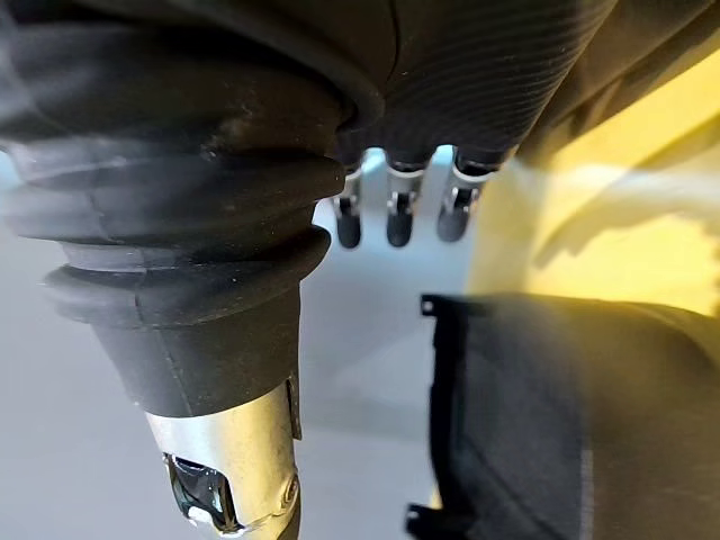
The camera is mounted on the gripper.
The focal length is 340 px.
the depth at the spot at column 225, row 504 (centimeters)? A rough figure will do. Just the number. 9
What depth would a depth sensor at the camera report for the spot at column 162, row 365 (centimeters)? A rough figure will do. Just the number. 7
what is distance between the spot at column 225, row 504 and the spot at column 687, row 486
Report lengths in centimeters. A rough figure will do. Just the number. 11
